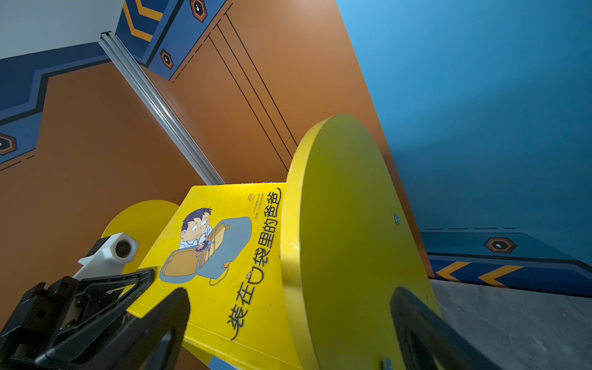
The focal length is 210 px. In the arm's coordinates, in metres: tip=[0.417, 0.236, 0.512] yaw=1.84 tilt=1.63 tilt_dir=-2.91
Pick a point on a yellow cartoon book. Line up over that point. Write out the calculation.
Yellow cartoon book: at (214, 252)
Going straight down, the gripper lands at: (286, 298)
Offset right in the image: about -0.085 m
Offset up in the image: about 0.089 m
Image right, in the arm's axes = (cos(yaw), sin(yaw)) = (cos(1.84), sin(1.84)) = (-0.266, 0.964)
Image up, in the arm's axes = (-sin(yaw), cos(yaw)) = (-0.964, -0.266)
Move = offset right * image right + offset up * image up = -0.085 * (-0.266, 0.964) + 0.089 * (-0.964, -0.266) = (-0.063, -0.106) m
New position = tip + move = (0.417, 0.236) + (-0.063, -0.106) = (0.354, 0.130) m
Distance to move = sqrt((-0.063)^2 + (-0.106)^2) = 0.123 m
Lined up before the move (within 0.02 m)? 0.123 >= 0.02, so no
